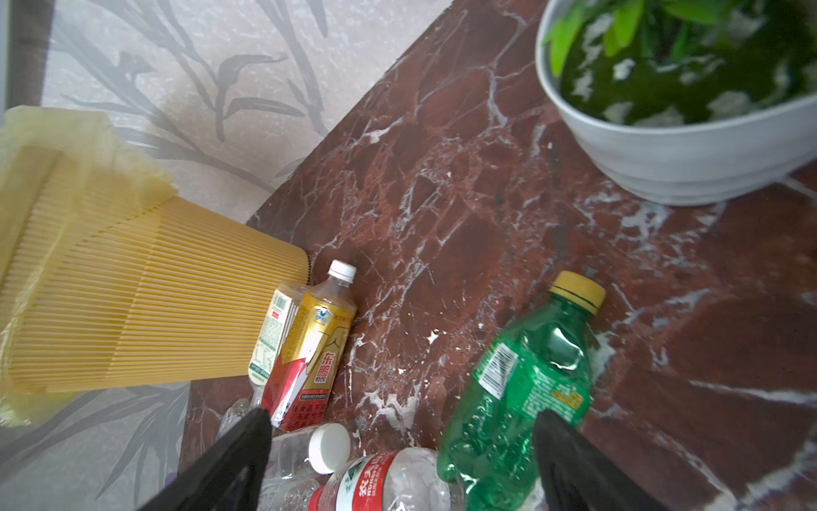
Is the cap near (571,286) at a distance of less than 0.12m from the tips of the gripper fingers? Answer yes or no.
no
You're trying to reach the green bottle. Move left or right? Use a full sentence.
In this image, the green bottle sits on the gripper's right.
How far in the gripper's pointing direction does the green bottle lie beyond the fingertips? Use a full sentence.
The green bottle lies ahead of the gripper tips, along the gripper axis, by 0.076m.
